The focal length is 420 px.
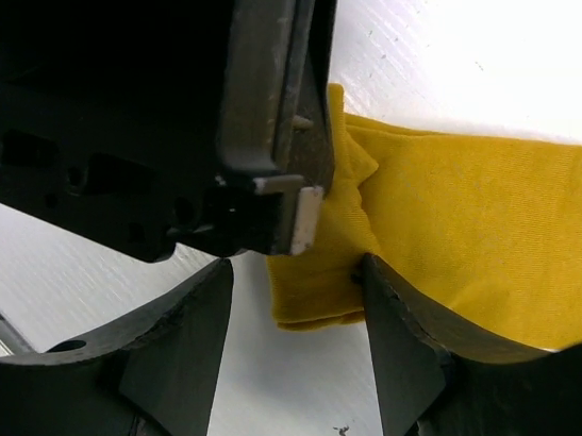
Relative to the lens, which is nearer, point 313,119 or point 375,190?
point 313,119

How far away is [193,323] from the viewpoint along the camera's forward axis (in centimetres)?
9.7

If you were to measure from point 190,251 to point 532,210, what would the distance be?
13.5 centimetres

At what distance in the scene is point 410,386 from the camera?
7.1cm

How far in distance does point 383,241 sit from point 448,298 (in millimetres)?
34

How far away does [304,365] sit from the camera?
172 mm

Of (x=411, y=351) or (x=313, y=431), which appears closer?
(x=411, y=351)

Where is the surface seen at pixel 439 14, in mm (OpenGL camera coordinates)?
(57, 78, -156)

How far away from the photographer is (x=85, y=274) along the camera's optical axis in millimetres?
175

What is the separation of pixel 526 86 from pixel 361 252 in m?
0.09

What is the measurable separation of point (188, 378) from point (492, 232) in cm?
12.3

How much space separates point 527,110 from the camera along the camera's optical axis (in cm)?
15.7

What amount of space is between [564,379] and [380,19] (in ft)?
0.51

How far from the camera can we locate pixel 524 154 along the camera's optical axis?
0.507 feet

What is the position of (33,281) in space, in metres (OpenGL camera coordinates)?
(-0.106, -0.026, -0.177)

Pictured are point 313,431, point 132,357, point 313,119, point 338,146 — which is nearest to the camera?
point 132,357

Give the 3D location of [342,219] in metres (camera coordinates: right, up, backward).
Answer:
(0.018, -0.001, -0.147)

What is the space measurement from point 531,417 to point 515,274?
0.14 m

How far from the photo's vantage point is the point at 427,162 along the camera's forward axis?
157 millimetres

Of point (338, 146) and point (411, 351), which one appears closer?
point (411, 351)

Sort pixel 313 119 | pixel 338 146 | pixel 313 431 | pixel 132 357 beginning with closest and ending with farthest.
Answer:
pixel 132 357
pixel 313 119
pixel 338 146
pixel 313 431

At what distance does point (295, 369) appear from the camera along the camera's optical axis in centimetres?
17.2

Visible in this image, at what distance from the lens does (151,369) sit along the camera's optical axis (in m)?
0.07
